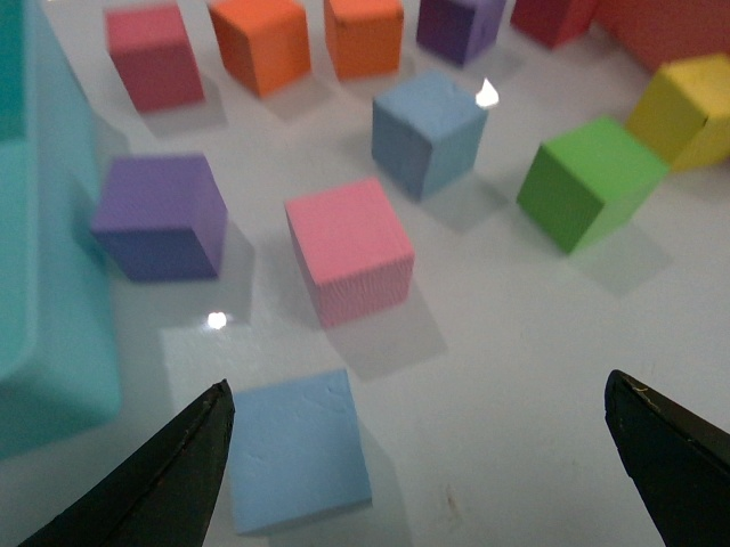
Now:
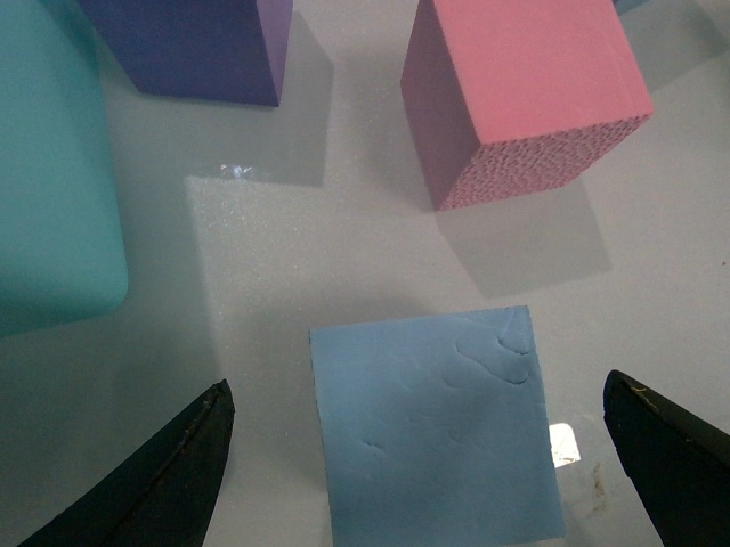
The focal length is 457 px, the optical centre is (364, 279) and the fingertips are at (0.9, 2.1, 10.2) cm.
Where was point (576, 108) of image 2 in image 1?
[368, 256]
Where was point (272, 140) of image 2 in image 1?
[215, 299]
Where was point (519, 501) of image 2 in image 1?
[343, 479]
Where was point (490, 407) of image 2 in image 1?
[324, 427]
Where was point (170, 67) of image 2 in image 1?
[149, 266]
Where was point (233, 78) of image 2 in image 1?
[186, 266]
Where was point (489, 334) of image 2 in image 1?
[323, 386]
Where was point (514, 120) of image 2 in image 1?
[334, 268]
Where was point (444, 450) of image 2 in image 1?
[297, 454]
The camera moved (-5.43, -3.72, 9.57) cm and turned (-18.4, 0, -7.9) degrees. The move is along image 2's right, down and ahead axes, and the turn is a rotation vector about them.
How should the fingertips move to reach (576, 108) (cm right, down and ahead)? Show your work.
Match in image 1: (368, 256)
Lens distortion: small
With the camera's turn undone = (368, 256) rotated by (18.4, 0, 7.9) degrees = (382, 102)
Parallax in x = 382 - 576 = -194 px
Pixels from centre = 382 - 364 = 18 px
Depth = (focal length × move right - pixels from centre × move ahead) / parallax = (457 × (-5.43) - 18 × 9.57) / (-194) = (-2481.51 - 172.26) / (-194) = -2653.77 / (-194) = 13.7 cm
Right of the camera = (x - centre x) × depth / focal length = (576 - 364) × 13.7 / 457 = 6.4 cm
Down from the camera = (y - centre y) × depth / focal length = (108 - 279) × 13.7 / 457 = -5.1 cm
Offset = (right, down, depth) - fingertips = (6.4, -5.1, 13.7) - (0.9, 2.1, 10.2) = (5.5, -7.2, 3.5) cm
Would closing now pinch that exact spot? no
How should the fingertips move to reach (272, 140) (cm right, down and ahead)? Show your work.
Match in image 1: (215, 299)
Lens distortion: small
With the camera's turn undone = (215, 299) rotated by (18.4, 0, 7.9) degrees = (217, 127)
Parallax in x = 217 - 272 = -55 px
Pixels from centre = 217 - 364 = -147 px
Depth = (focal length × move right - pixels from centre × move ahead) / parallax = (457 × (-5.43) - (-147) × 9.57) / (-55) = (-2481.51 - (-1406.79)) / (-55) = -1074.72 / (-55) = 19.5 cm
Right of the camera = (x - centre x) × depth / focal length = (272 - 364) × 19.5 / 457 = -3.9 cm
Down from the camera = (y - centre y) × depth / focal length = (140 - 279) × 19.5 / 457 = -5.9 cm
Offset = (right, down, depth) - fingertips = (-3.9, -5.9, 19.5) - (0.9, 2.1, 10.2) = (-4.8, -8.0, 9.3) cm
Would closing now pinch that exact spot? no
